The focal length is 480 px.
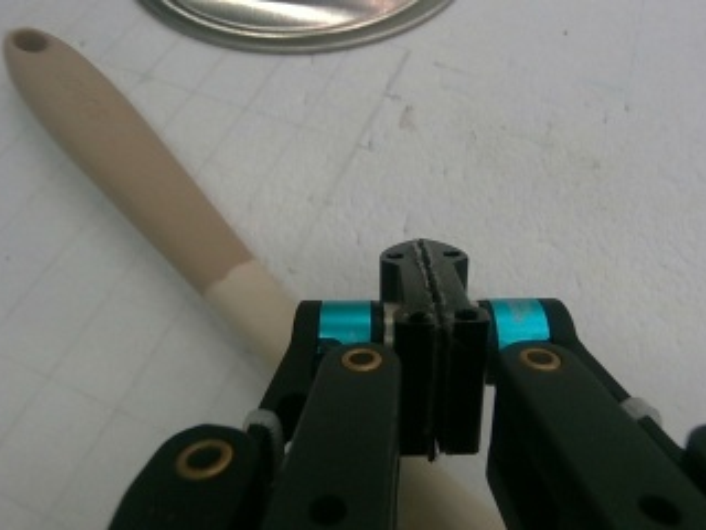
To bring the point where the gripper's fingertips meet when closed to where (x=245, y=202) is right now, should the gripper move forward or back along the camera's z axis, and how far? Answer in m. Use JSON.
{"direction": "forward", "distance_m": 0.027}

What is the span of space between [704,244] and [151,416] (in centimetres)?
15.3

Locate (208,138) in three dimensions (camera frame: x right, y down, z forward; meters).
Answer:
(-0.045, -0.040, 0.151)

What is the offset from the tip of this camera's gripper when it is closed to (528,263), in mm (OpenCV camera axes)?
(35, -7, 17)

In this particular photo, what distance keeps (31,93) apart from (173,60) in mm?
44

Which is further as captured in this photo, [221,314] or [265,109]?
[265,109]

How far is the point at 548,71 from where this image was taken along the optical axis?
0.542 feet

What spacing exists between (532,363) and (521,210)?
0.08 m

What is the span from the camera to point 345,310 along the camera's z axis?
76 mm

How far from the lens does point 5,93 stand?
16.1cm

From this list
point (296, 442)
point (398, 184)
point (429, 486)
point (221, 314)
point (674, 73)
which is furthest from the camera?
point (674, 73)

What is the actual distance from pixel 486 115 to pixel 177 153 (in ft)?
0.32

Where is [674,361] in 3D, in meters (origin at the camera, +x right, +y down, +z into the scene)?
(0.080, 0.024, 0.116)

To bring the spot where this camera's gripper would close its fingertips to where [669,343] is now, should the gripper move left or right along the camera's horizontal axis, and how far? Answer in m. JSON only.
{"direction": "right", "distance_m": 0.067}

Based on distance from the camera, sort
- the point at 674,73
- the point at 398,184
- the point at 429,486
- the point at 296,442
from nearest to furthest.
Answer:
the point at 296,442
the point at 429,486
the point at 398,184
the point at 674,73

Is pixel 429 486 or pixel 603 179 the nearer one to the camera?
pixel 429 486

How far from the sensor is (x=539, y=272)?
0.13 meters

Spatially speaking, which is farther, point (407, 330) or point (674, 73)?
point (674, 73)

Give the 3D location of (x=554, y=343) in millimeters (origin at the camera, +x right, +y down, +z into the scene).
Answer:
(30, 12, 71)

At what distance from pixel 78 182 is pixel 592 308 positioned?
149 mm

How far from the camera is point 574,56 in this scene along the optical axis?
16.9 centimetres

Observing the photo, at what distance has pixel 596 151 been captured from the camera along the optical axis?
148mm

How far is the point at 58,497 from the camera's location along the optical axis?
0.10 m

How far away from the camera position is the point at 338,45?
16.8 cm

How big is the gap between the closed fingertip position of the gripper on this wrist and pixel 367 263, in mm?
21

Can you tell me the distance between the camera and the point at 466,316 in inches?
2.85
